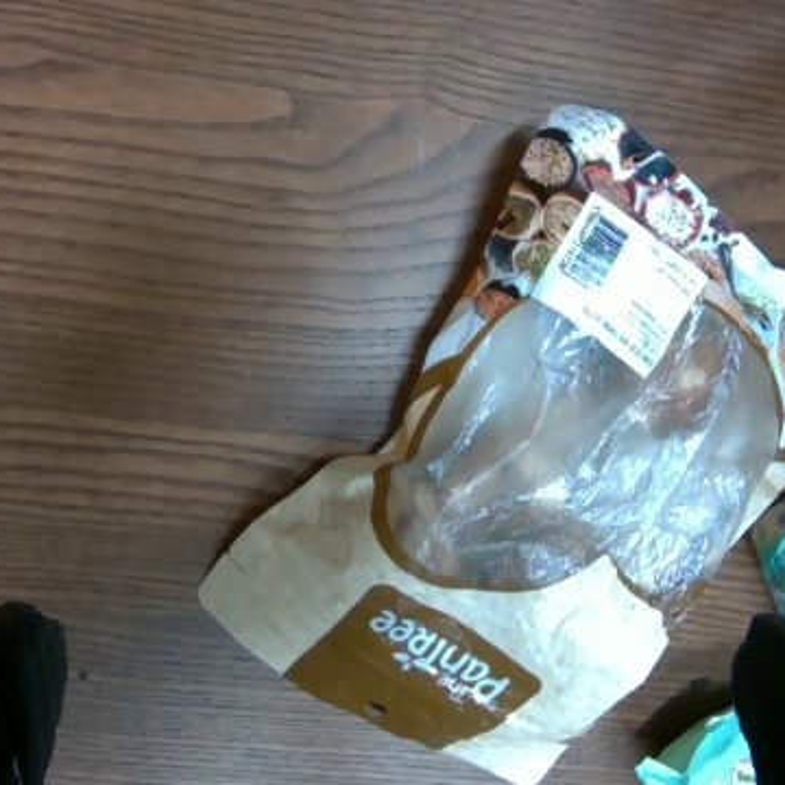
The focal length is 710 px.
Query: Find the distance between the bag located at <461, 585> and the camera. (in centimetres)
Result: approximately 22.1 centimeters
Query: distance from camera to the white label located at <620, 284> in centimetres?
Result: approximately 21.6 centimeters
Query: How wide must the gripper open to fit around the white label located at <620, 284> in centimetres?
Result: approximately 4.3 centimeters
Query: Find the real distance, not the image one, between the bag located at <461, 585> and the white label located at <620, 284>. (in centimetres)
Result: approximately 10.5 centimeters
